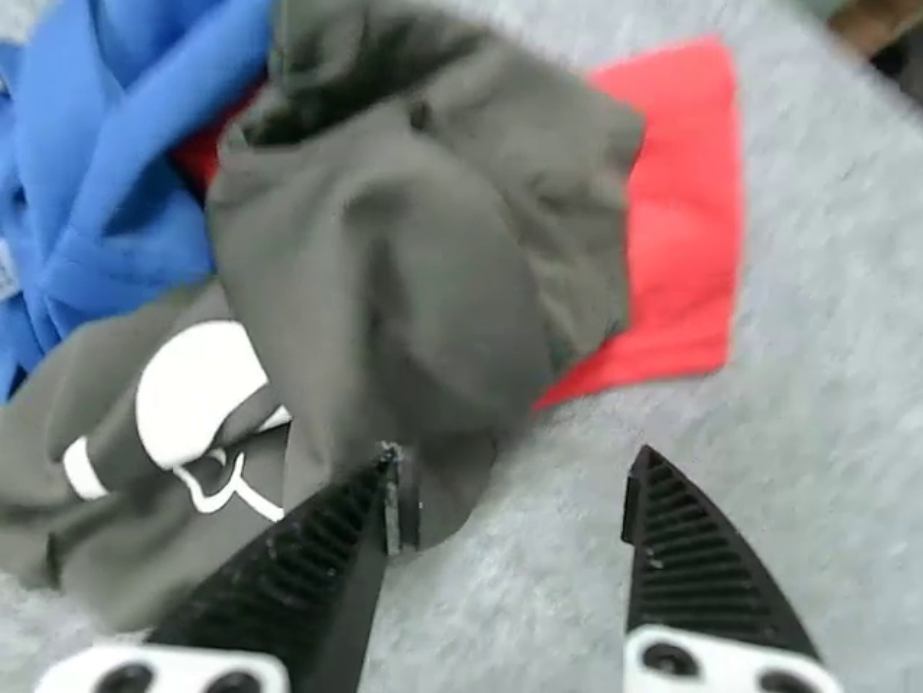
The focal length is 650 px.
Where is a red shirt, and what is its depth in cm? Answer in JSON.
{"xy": [678, 233], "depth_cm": 22.4}
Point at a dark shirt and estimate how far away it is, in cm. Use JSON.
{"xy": [420, 246], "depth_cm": 14.7}
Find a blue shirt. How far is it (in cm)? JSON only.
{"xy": [87, 145], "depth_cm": 15.5}
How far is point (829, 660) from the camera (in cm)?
25.1
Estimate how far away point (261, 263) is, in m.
0.139
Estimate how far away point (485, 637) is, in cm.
23.3
